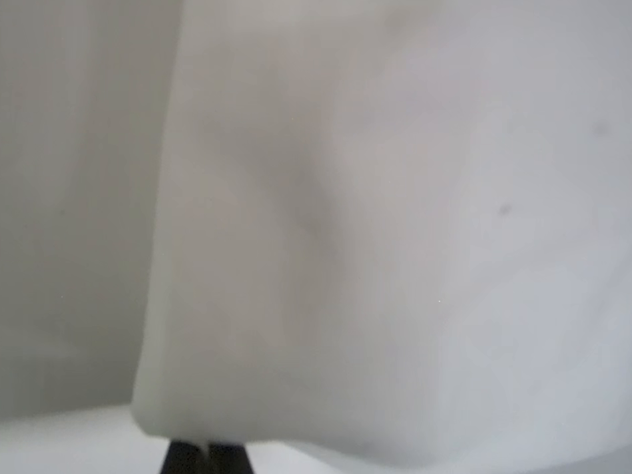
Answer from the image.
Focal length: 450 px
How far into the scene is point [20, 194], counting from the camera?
Roughly 6.7 cm from the viewpoint.
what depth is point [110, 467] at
Its depth is about 10.9 cm.
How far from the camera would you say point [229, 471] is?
Maybe 7.8 cm.
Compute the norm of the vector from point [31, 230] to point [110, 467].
~6.7 cm
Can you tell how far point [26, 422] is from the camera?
Somewhere near 9.2 cm.
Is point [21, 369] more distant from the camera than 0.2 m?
No.
